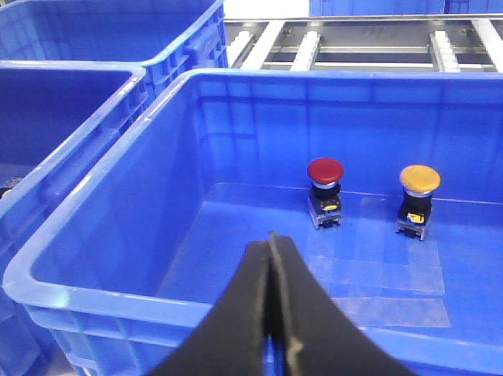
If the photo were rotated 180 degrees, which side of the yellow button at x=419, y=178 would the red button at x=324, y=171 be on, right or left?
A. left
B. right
B

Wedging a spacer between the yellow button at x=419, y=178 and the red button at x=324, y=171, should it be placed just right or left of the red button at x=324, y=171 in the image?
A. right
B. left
A

